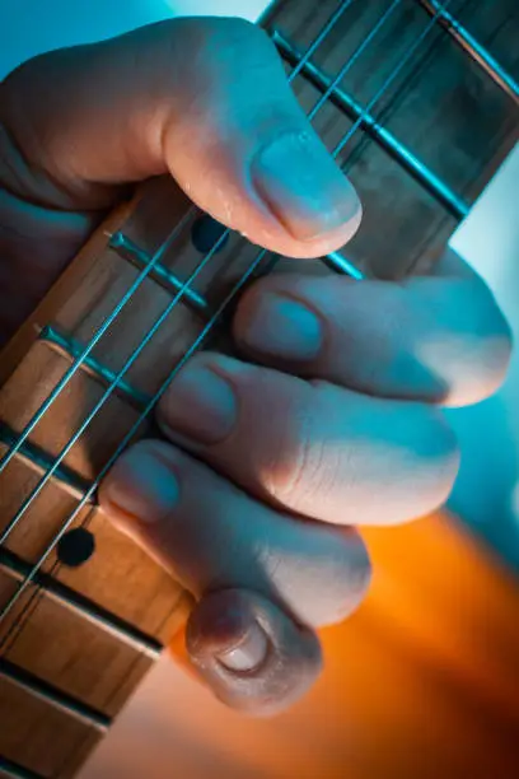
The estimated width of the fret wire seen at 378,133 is 0.3 cm.
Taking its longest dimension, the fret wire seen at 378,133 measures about 4.6 cm.
